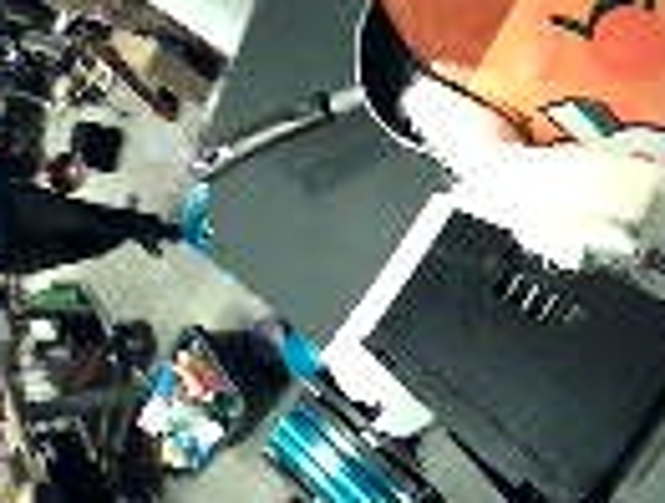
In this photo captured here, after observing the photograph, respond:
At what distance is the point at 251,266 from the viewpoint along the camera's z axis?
48.9cm

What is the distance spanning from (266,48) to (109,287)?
2.635 meters

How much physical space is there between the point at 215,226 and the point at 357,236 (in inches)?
9.02

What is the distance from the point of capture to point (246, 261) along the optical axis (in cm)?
49.5

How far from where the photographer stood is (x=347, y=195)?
16.42 inches

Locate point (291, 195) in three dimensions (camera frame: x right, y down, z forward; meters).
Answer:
(-0.047, -0.067, 0.458)

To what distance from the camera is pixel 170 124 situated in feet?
6.625

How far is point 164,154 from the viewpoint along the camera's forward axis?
203.4cm

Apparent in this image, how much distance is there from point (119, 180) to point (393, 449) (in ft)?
8.242

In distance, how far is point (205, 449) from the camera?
1.480 meters

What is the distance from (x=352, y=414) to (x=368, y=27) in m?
0.454

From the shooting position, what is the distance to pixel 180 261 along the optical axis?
81.61 inches

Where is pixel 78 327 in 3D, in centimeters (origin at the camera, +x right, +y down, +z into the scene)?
(-199.6, 64.2, 264.3)

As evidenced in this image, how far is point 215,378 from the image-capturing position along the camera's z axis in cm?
146.8

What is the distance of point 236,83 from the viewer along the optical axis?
52.3 centimetres

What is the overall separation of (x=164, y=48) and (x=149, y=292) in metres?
1.460

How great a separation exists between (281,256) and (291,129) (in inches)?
6.86

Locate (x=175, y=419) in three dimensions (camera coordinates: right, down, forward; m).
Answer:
(-0.617, 0.700, 1.427)
